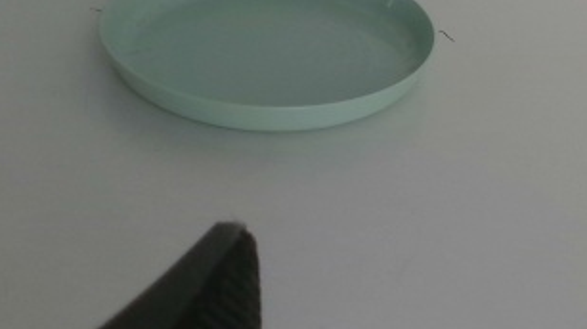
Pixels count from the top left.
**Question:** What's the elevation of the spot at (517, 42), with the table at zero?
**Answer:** 0.000 m

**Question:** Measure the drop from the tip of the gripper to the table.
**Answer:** 0.156 m

